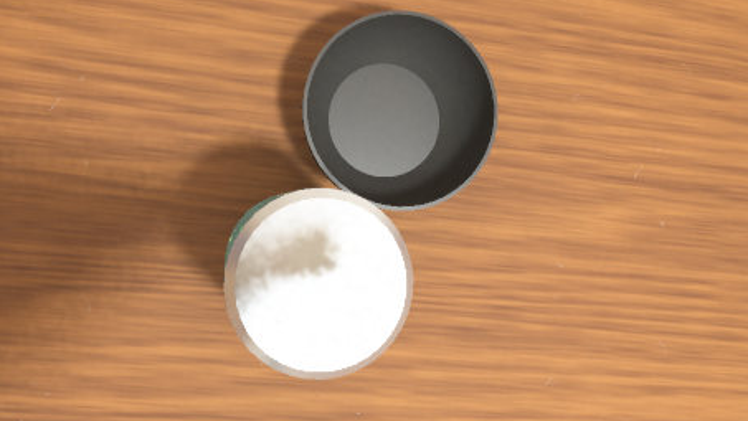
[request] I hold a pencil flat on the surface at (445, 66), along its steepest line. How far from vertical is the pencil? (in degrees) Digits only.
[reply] 32
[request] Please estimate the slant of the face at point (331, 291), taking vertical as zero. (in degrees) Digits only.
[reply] 90
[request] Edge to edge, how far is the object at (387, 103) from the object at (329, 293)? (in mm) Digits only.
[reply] 5
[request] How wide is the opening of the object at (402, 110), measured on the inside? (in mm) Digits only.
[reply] 96
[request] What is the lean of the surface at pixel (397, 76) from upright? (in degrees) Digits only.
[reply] 89
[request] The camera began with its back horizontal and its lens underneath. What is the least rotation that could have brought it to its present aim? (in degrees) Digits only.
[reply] 13
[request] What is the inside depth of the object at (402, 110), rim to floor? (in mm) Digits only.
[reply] 37
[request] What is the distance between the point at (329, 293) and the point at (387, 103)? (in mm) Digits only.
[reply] 146
